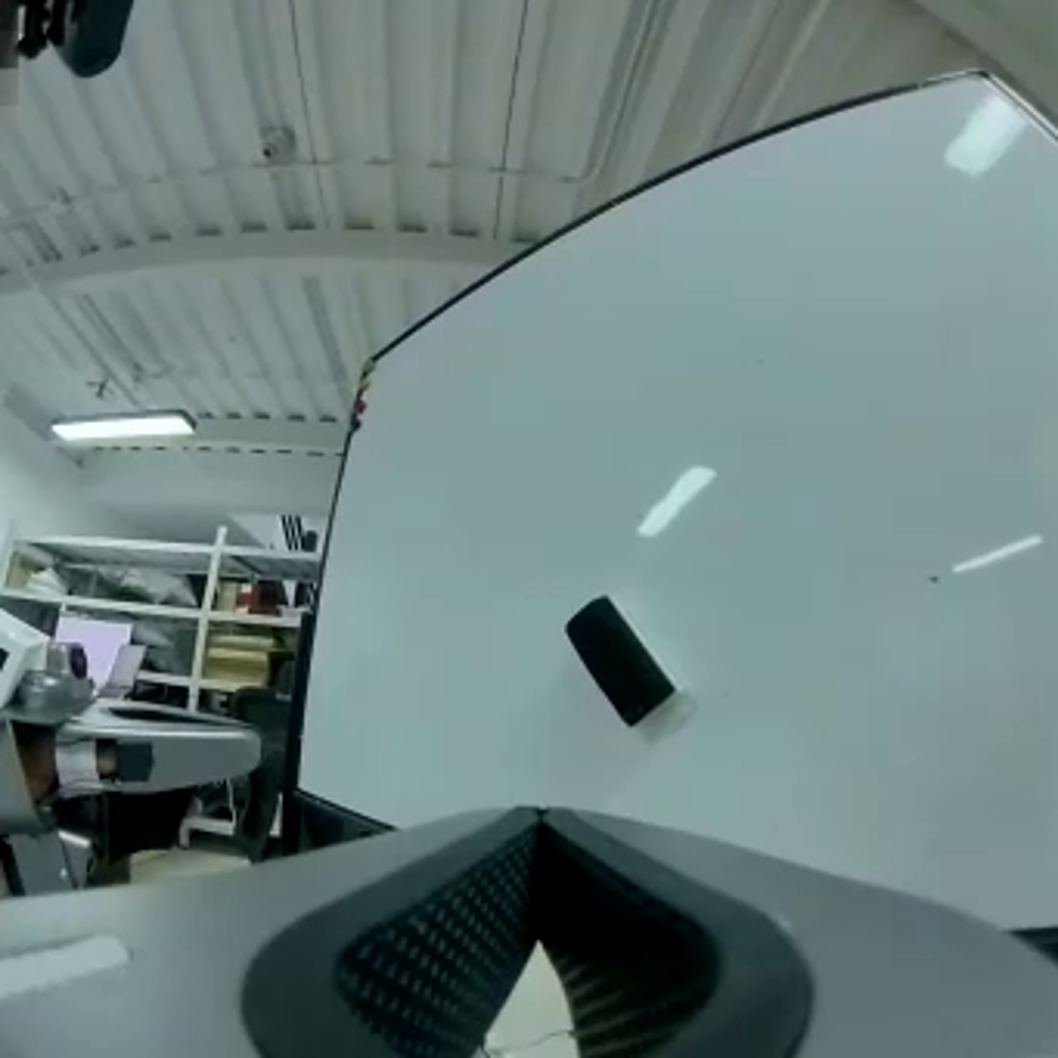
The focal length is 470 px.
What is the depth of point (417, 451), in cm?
73.5
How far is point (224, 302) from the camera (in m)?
2.10
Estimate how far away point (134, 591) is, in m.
3.19
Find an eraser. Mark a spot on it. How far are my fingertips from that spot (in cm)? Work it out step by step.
Where the fingertips would meet: at (517, 789), depth ≈ 10.7 cm
Eraser: at (622, 659), depth ≈ 38.6 cm
Ahead = object depth − fingertip depth = 38.6 − 10.7 = 27.9 cm
Right of the fingertips ≈ 7.1 cm
Down from the fingertips ≈ 2.2 cm
Distance = √(ahead² + right² + down²) = √(27.9² + 7.1² + 2.2²) = 28.9 cm
